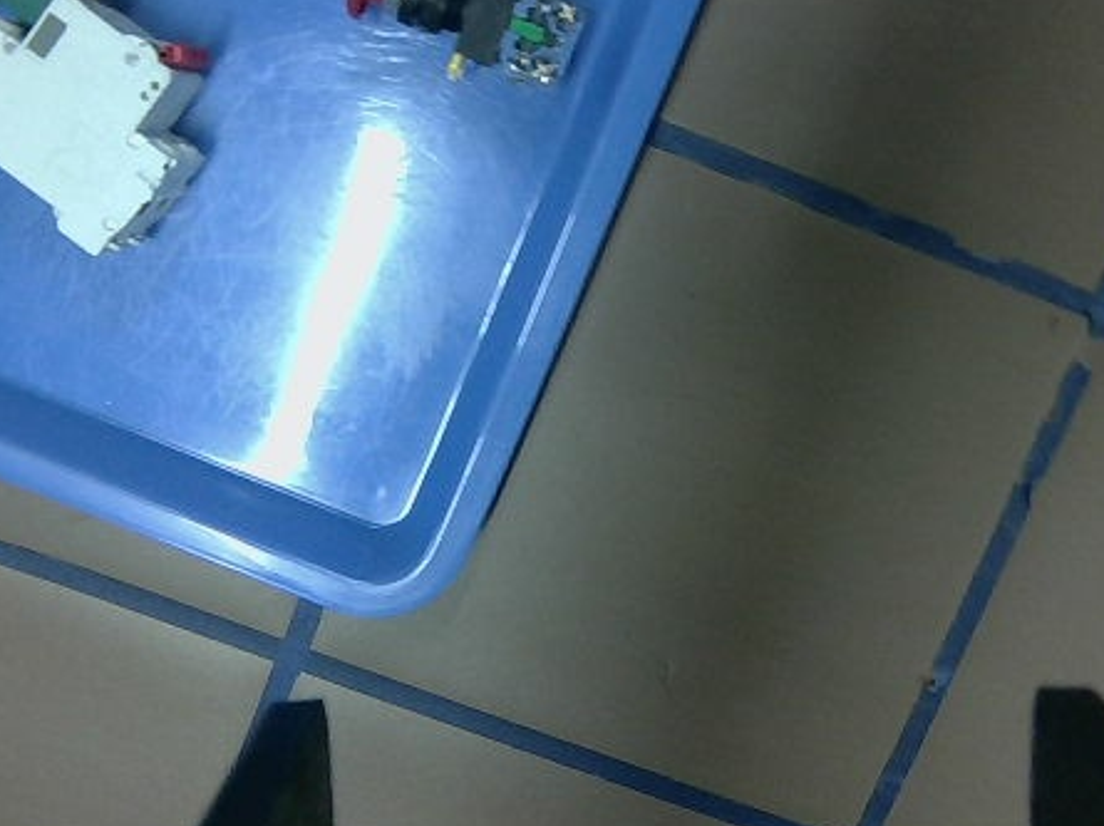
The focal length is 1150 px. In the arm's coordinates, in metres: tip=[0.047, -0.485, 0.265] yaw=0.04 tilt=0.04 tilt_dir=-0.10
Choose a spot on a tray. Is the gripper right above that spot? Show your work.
Tray: pixel (286, 388)
Where the gripper would land: (593, 373)
Error right in the picture ≈ -0.115 m
Error up in the picture ≈ -0.001 m
Picture right, in the arm's axes = (cos(yaw), sin(yaw)) = (cos(0.04), sin(0.04)) = (0.999, 0.040)
Picture up, in the arm's axes = (-sin(yaw), cos(yaw)) = (-0.040, 0.999)
Move = error right × picture right + error up × picture up = -0.115 × (0.999, 0.040) + (-0.001) × (-0.040, 0.999) = (-0.115, -0.006) m
Target = tip + move = (0.047, -0.485) + (-0.115, -0.006) = (-0.068, -0.491) m
Length of the move = √((-0.115)² + (-0.006)²) = 0.115 m
Lined up (within 0.02 m)? 0.115 ≥ 0.02, so no
